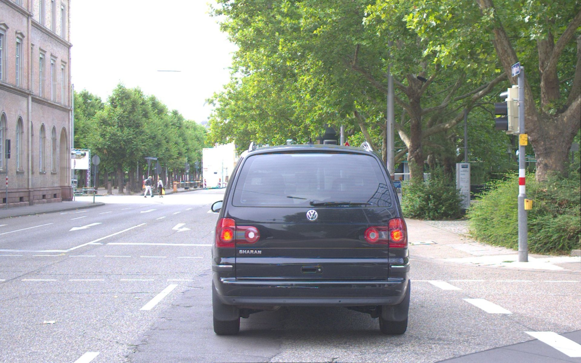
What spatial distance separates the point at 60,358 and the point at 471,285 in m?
7.72

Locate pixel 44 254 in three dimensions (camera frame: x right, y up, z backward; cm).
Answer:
(-479, -149, -2030)

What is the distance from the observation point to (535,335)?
9.58 metres

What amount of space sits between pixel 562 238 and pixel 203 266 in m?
6.86

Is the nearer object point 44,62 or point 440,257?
point 440,257

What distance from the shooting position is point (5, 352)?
8691 millimetres

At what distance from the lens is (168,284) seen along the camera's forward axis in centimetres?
1467

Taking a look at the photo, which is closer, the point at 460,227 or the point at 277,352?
the point at 277,352

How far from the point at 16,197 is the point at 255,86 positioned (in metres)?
28.2

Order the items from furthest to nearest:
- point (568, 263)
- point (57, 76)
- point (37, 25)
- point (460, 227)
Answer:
point (57, 76) > point (37, 25) > point (460, 227) > point (568, 263)

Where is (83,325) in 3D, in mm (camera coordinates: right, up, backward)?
(-2039, -1462, -10296)

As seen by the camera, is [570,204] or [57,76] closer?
[570,204]

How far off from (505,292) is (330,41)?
23.4 meters

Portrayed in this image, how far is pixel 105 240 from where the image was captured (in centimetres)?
2444

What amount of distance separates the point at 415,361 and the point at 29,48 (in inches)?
1915

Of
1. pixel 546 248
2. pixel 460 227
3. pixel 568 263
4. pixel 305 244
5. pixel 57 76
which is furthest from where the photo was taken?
pixel 57 76

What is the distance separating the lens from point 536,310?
11.6 meters

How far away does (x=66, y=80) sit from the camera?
63.7 metres

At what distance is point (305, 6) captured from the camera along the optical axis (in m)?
39.3

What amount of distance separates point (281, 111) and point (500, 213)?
160 ft

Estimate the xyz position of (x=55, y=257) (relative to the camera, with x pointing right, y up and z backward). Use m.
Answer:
(-4.41, -1.49, -19.59)

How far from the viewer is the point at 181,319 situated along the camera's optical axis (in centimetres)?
1081

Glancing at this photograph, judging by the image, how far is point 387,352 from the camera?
864cm
